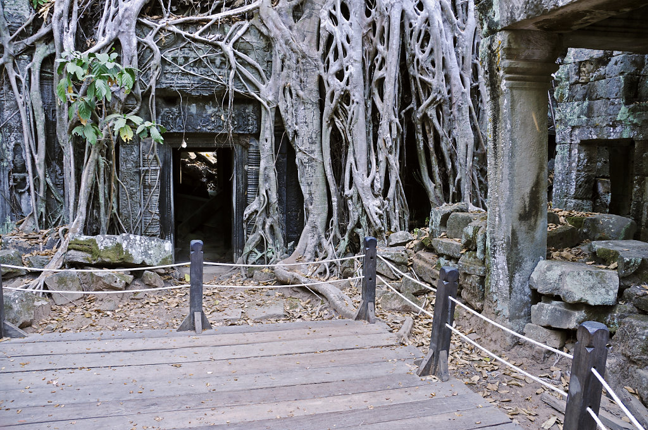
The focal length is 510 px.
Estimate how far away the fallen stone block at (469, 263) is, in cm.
434.8
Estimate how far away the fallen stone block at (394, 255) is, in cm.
547.7
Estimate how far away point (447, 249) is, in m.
4.746
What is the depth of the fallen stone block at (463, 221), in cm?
477.7
